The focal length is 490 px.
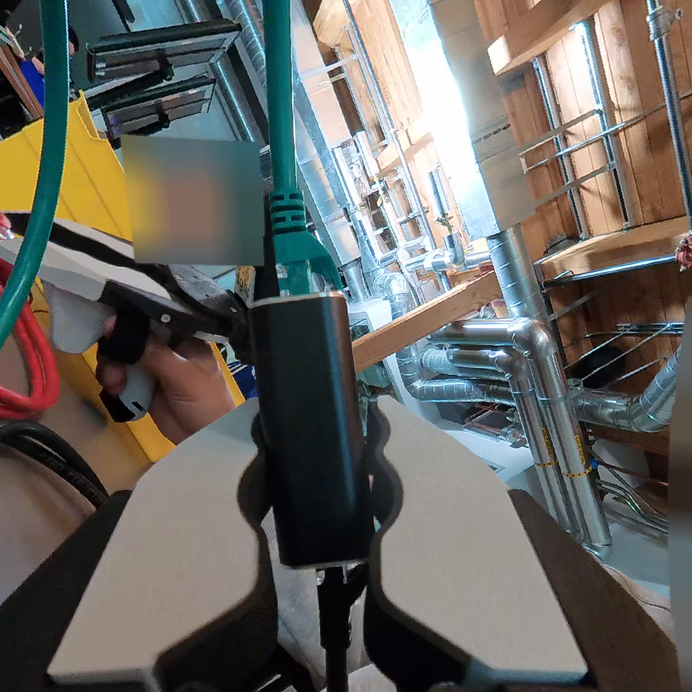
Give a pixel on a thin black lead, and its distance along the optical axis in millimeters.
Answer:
(335, 655), 104 millimeters

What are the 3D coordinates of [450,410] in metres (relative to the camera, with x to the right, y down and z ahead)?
(0.986, 0.680, 4.609)

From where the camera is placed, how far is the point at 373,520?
0.343ft

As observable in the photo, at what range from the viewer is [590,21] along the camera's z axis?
298.1 cm

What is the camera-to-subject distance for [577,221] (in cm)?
344.8

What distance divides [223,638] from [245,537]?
0.060 feet

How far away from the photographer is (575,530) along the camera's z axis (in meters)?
3.152

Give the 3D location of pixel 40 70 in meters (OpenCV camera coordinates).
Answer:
(-2.071, -1.772, 3.661)

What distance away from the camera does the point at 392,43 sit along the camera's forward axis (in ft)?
14.985

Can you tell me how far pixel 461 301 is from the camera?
3.461 metres

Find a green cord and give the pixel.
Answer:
[276, 42]

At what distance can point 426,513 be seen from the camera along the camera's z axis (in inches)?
3.29

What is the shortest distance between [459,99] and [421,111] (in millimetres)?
1784

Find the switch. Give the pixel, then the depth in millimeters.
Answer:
(309, 421), 103 millimeters

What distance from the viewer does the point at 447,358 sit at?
373.2 cm

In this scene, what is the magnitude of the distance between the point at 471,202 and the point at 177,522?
313.0cm
